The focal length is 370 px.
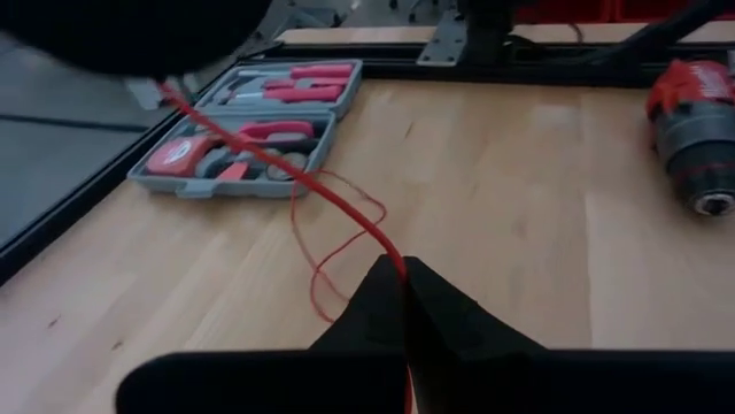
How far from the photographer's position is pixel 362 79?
0.513 meters

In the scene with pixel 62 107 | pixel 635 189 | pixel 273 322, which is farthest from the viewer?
pixel 62 107

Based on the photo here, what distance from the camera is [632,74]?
399 millimetres

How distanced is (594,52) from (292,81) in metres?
0.369

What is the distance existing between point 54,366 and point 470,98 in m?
0.458

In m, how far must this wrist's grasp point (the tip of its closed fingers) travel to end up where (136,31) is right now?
0.090

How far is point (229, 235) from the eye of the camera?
1.101 ft

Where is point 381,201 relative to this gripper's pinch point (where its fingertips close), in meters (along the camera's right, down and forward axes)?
(0.001, -0.027, 0.228)

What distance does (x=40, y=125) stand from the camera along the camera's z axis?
242.8cm

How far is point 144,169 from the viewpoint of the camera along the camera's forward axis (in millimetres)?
396

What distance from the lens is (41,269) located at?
340 mm

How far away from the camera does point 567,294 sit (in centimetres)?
24.8

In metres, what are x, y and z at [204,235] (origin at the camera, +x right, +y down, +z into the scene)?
(-0.151, 0.023, 0.340)

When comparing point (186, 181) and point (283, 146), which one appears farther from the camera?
point (283, 146)

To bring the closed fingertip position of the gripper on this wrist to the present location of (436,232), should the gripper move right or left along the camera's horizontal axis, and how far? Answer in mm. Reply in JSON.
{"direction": "right", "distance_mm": 44}

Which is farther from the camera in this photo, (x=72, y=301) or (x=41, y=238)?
(x=41, y=238)

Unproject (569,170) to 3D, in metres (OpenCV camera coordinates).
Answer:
(0.177, -0.035, 0.330)

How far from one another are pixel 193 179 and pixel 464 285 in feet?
0.880

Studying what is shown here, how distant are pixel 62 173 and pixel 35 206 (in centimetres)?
26.6

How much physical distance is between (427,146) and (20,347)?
1.258 ft

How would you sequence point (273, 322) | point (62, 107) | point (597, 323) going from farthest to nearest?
point (62, 107), point (273, 322), point (597, 323)

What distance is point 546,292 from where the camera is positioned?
25.1cm

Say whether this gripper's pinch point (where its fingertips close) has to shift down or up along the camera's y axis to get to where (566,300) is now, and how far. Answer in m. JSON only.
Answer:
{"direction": "down", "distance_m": 0.041}

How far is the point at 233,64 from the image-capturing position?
1.882ft

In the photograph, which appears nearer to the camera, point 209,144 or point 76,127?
point 209,144

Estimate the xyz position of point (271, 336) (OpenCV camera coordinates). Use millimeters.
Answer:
(-69, 88, 258)

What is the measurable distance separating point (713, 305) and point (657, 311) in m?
0.033
